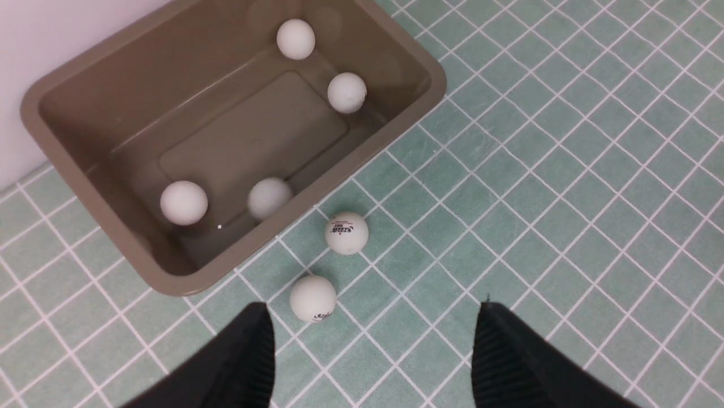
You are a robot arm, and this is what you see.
1. What's the depth to the spot at pixel [54, 107] (cm)? Roughly is fine. Leave out the unit.
42
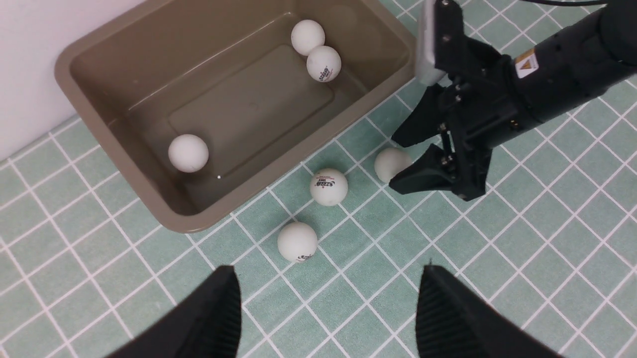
2. What's the depth to the spot at pixel [84, 306] (cm)? Roughly is fine. Leave out the unit.
44
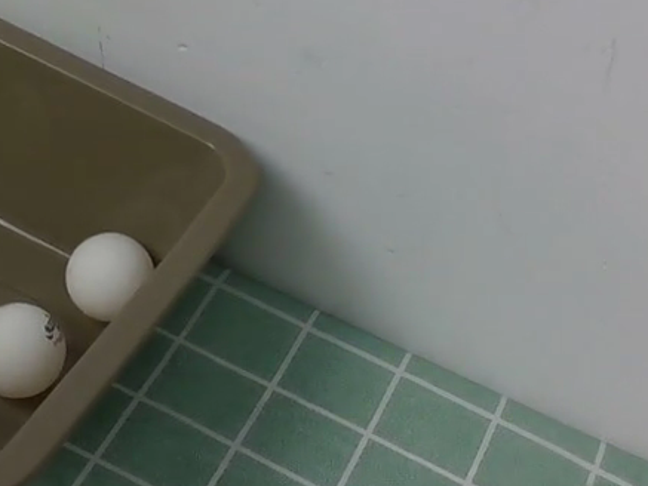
3. What's the depth to the spot at pixel [377, 220] (cm)? Roughly is fine. Leave out the unit.
60
